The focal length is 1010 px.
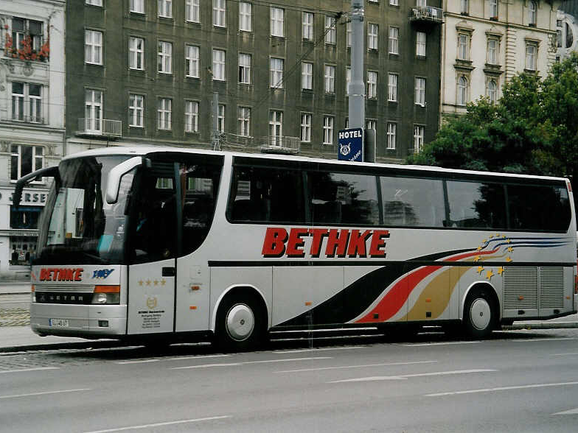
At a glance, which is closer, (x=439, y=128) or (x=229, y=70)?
(x=229, y=70)

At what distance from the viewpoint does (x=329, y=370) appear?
13532 mm

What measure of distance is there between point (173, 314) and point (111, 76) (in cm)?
3702

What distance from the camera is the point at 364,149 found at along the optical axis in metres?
20.8

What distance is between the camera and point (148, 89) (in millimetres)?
52578

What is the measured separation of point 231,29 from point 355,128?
120 ft

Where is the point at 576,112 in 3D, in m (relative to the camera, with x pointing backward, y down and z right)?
(-57.29, -5.94, 16.35)

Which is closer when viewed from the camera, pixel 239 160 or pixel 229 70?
pixel 239 160

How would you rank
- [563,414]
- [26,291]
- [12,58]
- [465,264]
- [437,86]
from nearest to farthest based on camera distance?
1. [563,414]
2. [465,264]
3. [26,291]
4. [12,58]
5. [437,86]

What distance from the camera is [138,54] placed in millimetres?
52170

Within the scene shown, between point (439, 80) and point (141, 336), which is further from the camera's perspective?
point (439, 80)

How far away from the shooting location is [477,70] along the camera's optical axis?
6872cm

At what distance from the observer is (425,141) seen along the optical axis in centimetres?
6583

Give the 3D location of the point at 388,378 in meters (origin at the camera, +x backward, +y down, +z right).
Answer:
(-12.54, 2.03, 1.24)

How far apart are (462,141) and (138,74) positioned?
17061 millimetres

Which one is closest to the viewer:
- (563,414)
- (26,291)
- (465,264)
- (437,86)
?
(563,414)

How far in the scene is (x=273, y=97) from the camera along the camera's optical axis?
58061 millimetres

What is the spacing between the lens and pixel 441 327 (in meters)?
24.9

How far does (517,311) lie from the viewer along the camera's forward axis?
70.7 ft

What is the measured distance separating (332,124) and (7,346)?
151ft

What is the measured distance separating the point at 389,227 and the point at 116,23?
35288 mm

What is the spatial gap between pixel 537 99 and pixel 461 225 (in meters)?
41.5

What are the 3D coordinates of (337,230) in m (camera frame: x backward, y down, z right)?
(-18.31, 0.26, 0.88)
